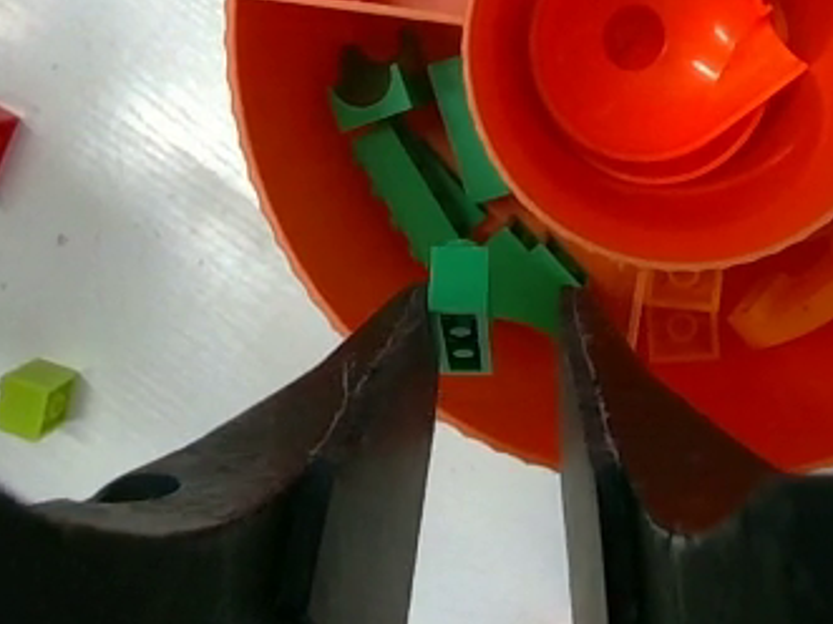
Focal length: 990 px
1. In this wrist camera shot, should the small green lego at (36,393) be moved to the right or to the left to line up with the gripper?
right
2. I need the small dark green plastic brick at (476,184) at the small green lego at (36,393). Do I move it left or right in the picture?
left
3. To reach the small green lego at (36,393) in this image, which way should the small dark green plastic brick at (476,184) go vertically?
down
4. With a forward move of 2 cm, do the fingertips end up short of where they'd be level with the small green lego at (36,393)? (Y/N)
Y
